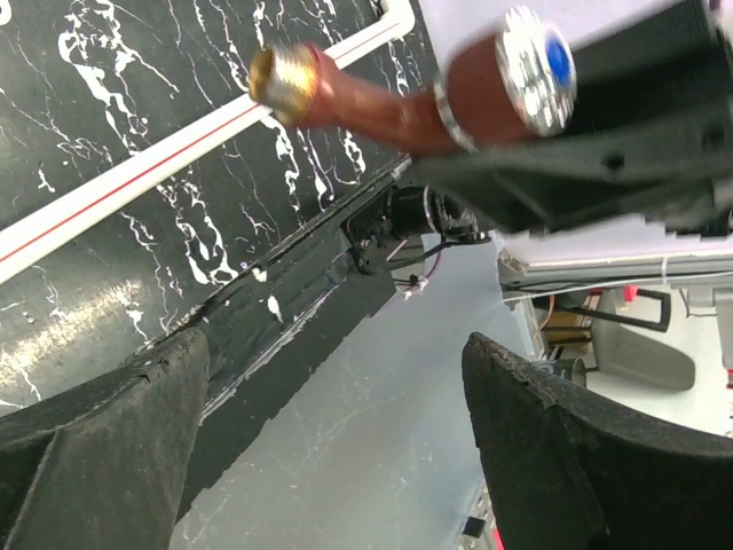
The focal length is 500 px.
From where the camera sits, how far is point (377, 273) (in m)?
0.583

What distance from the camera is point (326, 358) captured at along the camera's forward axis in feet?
1.670

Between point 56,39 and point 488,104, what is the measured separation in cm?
31.4

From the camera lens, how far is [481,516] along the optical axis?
75.2 cm

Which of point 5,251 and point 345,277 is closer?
point 5,251

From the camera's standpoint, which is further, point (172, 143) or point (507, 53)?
point (172, 143)

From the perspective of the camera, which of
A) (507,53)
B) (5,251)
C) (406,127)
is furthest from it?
(5,251)

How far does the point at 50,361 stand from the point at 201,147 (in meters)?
0.188

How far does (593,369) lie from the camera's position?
288.5 centimetres

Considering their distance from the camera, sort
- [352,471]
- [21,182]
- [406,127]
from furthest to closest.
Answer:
[352,471]
[21,182]
[406,127]

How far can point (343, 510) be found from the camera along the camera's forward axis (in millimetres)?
516

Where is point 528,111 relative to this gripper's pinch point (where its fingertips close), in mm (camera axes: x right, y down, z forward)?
(59, -69, 4)

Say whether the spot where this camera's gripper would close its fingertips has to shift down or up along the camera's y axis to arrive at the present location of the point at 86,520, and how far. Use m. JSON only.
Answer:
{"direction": "down", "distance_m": 0.019}

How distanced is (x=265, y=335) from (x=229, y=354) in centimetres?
4.2

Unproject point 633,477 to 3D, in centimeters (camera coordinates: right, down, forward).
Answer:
(3.3, 2.5, 6.3)

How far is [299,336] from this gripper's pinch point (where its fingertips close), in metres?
0.339

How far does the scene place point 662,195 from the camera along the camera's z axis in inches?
7.99

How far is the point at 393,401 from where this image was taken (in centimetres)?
59.9

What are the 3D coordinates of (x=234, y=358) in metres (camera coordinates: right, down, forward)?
(-0.115, 0.072, 0.421)

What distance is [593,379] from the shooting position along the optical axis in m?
2.867

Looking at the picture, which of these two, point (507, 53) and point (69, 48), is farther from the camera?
point (69, 48)

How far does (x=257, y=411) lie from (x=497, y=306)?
1.765 feet

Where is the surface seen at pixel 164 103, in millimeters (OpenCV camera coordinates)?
(-160, -135, 382)

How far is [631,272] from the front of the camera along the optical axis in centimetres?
77.8

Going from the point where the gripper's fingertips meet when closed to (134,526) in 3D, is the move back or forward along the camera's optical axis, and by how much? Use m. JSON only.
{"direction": "back", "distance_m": 0.057}

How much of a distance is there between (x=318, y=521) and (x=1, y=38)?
475 millimetres

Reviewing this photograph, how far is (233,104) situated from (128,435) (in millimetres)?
383
